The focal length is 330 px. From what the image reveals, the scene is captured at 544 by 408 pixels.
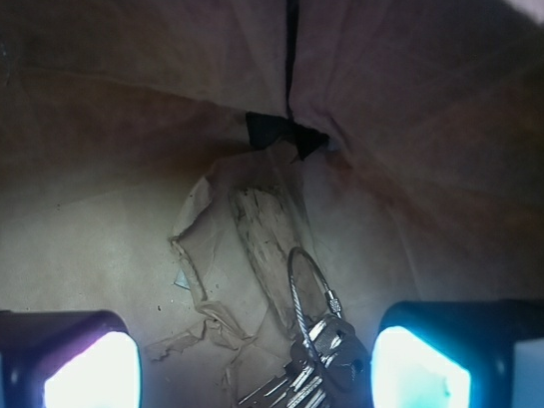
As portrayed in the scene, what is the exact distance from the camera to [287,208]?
0.133 meters

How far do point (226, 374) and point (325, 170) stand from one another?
8.8 centimetres

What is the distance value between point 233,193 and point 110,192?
51 millimetres

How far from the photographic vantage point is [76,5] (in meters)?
0.076

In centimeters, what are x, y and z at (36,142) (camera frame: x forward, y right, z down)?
(11.8, -9.1, -2.4)

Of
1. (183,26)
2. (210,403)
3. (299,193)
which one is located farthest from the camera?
(299,193)

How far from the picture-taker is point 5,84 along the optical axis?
0.100 metres

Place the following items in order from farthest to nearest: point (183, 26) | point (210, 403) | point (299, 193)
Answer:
point (299, 193) → point (210, 403) → point (183, 26)

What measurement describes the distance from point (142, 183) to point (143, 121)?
0.026 m

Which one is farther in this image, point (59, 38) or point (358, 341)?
point (358, 341)

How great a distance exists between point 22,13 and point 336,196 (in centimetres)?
11.8

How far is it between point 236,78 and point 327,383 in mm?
111

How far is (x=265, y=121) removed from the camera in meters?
0.144

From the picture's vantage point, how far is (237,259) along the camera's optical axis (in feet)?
0.437

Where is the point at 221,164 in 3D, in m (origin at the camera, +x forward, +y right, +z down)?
(0.133, -0.020, -0.016)

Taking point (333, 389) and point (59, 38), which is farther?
point (333, 389)

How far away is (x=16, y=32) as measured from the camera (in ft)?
0.272

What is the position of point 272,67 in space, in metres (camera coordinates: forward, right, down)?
(0.088, 0.000, -0.036)

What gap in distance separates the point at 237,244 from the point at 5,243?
9.0 centimetres

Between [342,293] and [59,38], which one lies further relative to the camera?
[342,293]

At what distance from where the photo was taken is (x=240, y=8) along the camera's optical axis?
0.236ft

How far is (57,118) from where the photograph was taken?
118mm

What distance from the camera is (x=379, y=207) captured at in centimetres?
12.5
